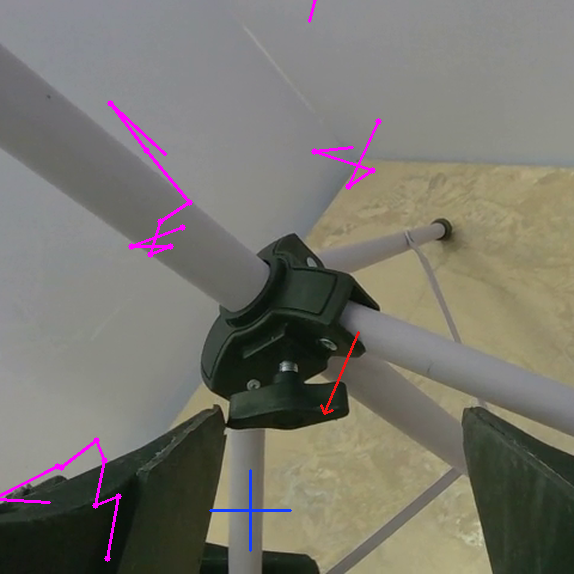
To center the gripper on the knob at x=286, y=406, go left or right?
Left, I think.
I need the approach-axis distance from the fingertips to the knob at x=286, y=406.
7 millimetres or so.
